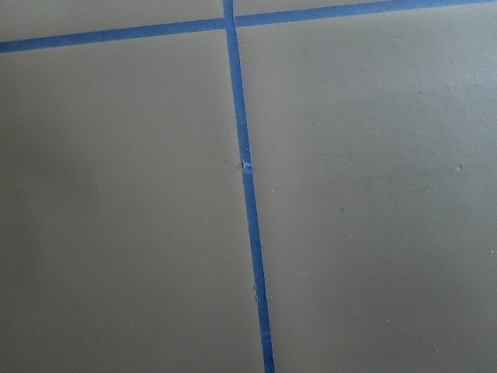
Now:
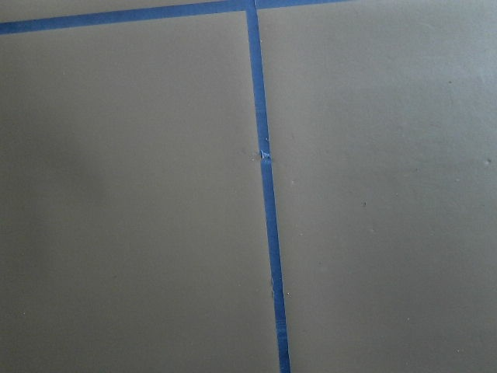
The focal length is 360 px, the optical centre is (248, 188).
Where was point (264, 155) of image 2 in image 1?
[245, 164]
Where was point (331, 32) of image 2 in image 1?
[307, 47]
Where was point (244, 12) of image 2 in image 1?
[223, 30]
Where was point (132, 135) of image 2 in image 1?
[118, 148]
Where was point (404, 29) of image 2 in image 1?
[375, 43]
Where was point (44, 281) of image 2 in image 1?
[35, 290]
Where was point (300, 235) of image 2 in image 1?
[282, 240]
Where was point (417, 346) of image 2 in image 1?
[397, 347]
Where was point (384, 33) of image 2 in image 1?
[357, 48]
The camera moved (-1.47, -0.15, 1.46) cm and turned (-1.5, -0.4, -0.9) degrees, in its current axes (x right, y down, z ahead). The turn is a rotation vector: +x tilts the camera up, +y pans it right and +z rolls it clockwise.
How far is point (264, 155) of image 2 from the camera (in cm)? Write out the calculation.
In image 1: (245, 164)
Lens distortion: small
With the camera's turn undone = (245, 164) rotated by (1.5, 0.4, 0.9) degrees = (248, 154)
Parallax in x = 248 − 264 = -16 px
Pixels from centre = 248 − 248 = 0 px
Depth = (focal length × move right − pixels from centre × move ahead) ÷ parallax = (360 × (-1.47) − 0 × 1.46) ÷ (-16) = (-529.2 − 0) ÷ (-16) = -529.2 ÷ (-16) = 33.1 cm
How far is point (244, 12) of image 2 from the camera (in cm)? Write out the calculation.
In image 1: (223, 30)
Lens distortion: small
With the camera's turn undone = (223, 30) rotated by (1.5, 0.4, 0.9) degrees = (228, 18)
Parallax in x = 228 − 244 = -16 px
Pixels from centre = 228 − 248 = -20 px
Depth = (focal length × move right − pixels from centre × move ahead) ÷ parallax = (360 × (-1.47) − (-20) × 1.46) ÷ (-16) = (-529.2 − (-29.2)) ÷ (-16) = -500 ÷ (-16) = 31.2 cm
